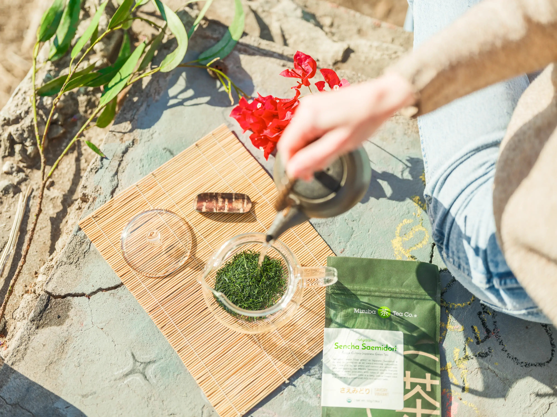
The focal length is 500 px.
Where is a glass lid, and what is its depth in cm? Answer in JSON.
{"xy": [156, 242], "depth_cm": 58.9}
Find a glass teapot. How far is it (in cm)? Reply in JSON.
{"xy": [276, 310], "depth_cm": 51.4}
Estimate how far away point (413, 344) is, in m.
0.562
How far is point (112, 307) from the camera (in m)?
0.590
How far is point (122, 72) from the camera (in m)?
0.633
